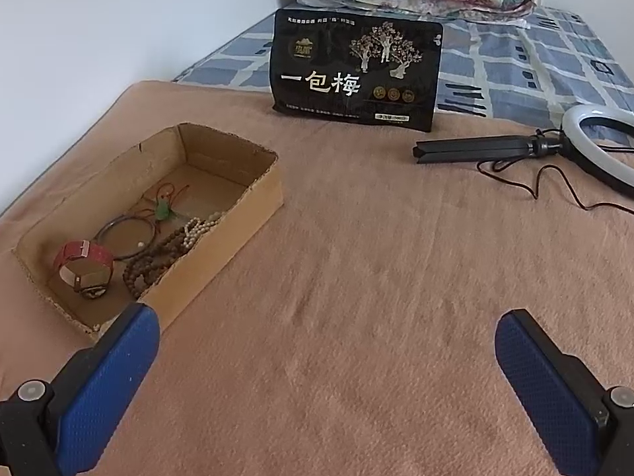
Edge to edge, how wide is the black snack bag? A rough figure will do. Width-wise, the black snack bag comes in at 151mm.
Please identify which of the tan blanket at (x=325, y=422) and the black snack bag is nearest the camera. Between the tan blanket and the black snack bag, the one more in the foreground is the tan blanket.
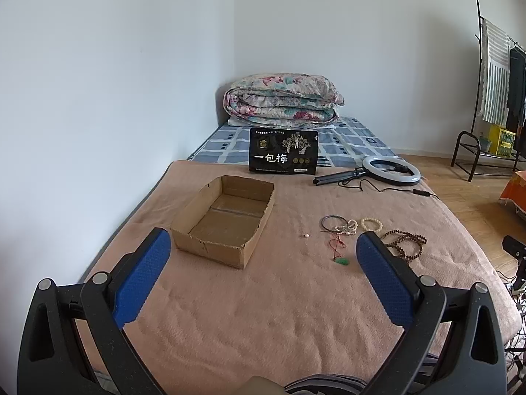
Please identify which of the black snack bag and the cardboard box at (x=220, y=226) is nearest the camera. Between the black snack bag and the cardboard box at (x=220, y=226), the one more in the foreground is the cardboard box.
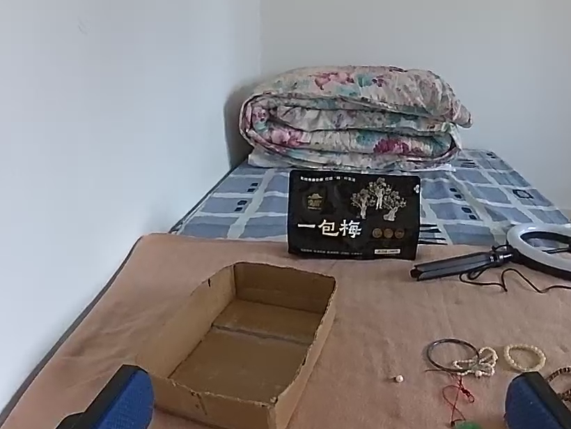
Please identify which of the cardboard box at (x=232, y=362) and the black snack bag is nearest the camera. Between the cardboard box at (x=232, y=362) and the black snack bag, the one more in the foreground is the cardboard box.
